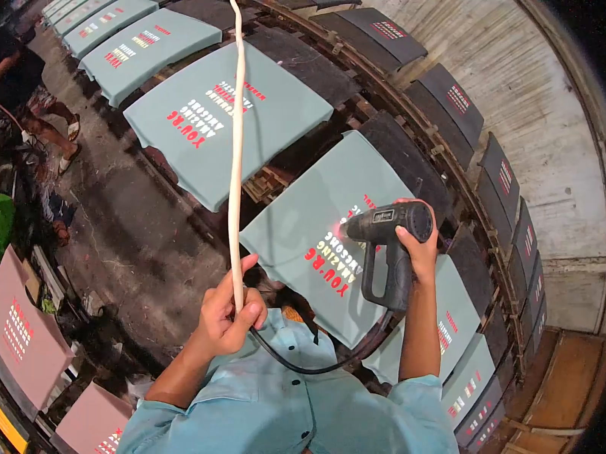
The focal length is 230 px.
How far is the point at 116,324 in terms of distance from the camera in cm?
105.2

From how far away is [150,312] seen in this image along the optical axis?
1150 mm

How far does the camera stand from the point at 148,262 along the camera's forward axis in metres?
1.201

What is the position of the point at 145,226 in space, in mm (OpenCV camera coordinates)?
(-998, -23, 1250)

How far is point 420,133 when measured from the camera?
0.733 meters

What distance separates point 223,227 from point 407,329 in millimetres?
1197

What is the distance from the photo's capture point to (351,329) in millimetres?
533

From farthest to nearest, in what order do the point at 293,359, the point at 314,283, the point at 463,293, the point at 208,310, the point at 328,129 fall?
1. the point at 328,129
2. the point at 463,293
3. the point at 314,283
4. the point at 293,359
5. the point at 208,310

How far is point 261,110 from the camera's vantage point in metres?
0.546

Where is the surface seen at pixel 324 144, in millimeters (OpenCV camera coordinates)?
(85, -314, 848)

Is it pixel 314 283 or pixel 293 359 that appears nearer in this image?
pixel 293 359

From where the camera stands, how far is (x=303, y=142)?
81.9 centimetres

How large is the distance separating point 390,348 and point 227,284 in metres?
0.546

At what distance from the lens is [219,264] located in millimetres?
1333

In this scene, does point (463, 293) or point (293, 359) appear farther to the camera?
point (463, 293)

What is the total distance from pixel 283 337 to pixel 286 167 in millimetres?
592

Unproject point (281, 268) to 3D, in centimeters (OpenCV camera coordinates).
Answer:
(-4.6, 9.1, 50.6)

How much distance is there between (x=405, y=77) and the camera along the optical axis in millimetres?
1583

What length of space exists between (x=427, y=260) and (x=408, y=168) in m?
0.414

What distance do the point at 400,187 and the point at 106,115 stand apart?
6.826ft

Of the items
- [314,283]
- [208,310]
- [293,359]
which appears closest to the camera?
[208,310]

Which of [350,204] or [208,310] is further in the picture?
[350,204]

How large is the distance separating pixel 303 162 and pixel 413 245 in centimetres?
57.0
